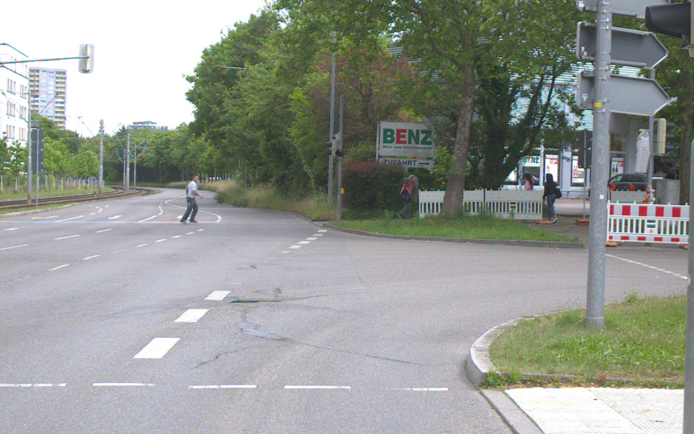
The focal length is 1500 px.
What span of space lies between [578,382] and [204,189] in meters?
41.4

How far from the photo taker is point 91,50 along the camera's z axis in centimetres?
5299

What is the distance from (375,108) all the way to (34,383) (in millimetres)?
48696

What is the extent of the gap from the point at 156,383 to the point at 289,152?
208 ft

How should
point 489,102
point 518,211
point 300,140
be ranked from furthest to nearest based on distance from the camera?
1. point 300,140
2. point 489,102
3. point 518,211

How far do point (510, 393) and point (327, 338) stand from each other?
3.84 m

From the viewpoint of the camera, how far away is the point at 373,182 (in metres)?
53.4

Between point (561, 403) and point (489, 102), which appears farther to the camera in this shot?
point (489, 102)

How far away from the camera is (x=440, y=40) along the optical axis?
165ft

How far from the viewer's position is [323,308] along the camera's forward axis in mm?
17834

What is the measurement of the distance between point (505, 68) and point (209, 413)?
41.5 metres

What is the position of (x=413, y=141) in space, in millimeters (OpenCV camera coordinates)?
(2441, -2765, 55240)

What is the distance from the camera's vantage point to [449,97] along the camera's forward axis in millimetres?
50327

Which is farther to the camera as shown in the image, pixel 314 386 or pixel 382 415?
pixel 314 386

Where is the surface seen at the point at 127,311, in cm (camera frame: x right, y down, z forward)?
(-245, 105, 1675)

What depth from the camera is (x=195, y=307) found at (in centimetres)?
1736

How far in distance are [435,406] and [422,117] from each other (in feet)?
157

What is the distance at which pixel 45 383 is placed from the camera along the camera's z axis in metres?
11.3

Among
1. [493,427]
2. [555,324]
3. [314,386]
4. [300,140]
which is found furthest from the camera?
[300,140]

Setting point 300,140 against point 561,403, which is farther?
point 300,140

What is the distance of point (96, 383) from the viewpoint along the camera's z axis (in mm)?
11284

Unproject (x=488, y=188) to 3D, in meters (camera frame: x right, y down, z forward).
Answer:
(5.07, -1.02, 53.70)

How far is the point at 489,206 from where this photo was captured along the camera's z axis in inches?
1940
